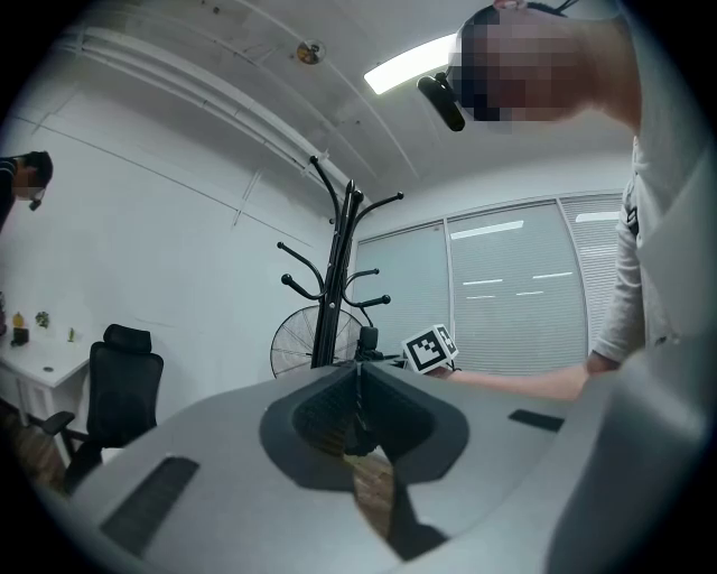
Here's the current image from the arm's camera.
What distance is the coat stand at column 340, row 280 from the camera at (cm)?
40
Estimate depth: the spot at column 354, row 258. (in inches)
80
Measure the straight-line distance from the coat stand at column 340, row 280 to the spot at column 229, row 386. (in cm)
142
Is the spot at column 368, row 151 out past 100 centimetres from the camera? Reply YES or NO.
YES
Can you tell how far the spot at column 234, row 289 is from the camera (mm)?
1195
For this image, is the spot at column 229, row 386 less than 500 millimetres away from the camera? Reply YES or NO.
NO
